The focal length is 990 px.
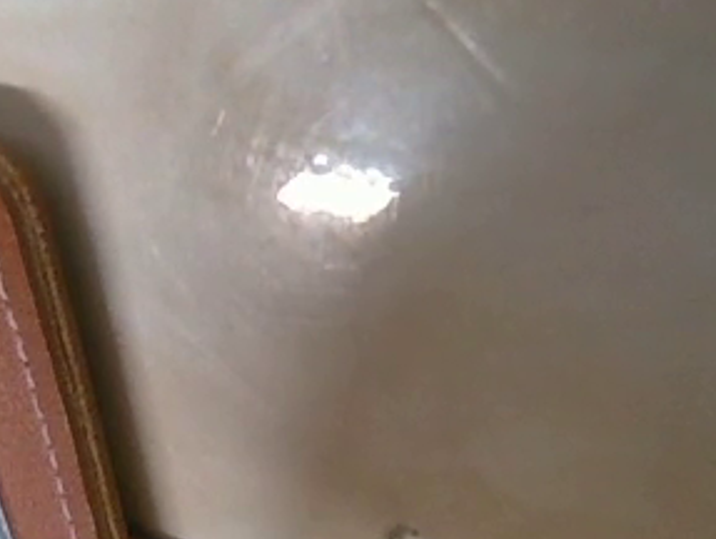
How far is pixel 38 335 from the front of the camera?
0.07m

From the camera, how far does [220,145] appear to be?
6.6 centimetres

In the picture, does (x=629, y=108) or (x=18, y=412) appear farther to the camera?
(x=18, y=412)

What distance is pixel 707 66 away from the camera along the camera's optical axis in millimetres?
50

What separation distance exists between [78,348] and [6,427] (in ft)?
0.04

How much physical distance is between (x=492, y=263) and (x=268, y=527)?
0.04 meters

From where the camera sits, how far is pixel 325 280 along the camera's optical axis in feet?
0.22

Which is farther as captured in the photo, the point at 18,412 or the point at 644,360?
the point at 18,412

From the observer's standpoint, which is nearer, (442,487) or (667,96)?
(667,96)

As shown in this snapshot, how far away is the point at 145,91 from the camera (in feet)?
0.22

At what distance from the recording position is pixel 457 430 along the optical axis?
0.07m

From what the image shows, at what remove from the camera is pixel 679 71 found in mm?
50

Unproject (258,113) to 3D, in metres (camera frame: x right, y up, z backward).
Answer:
(-0.006, 0.010, -0.063)

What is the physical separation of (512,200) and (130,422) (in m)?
0.04

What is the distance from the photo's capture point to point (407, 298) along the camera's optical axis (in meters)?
0.07

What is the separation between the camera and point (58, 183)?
0.246 feet

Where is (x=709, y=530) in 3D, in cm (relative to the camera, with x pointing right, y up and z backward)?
(2.2, -1.7, -6.3)

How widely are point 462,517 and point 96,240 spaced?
3.5 centimetres

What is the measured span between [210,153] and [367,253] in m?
0.01

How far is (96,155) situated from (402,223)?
2.5 centimetres

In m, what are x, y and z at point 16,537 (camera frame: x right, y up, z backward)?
(-0.033, -0.026, -0.090)
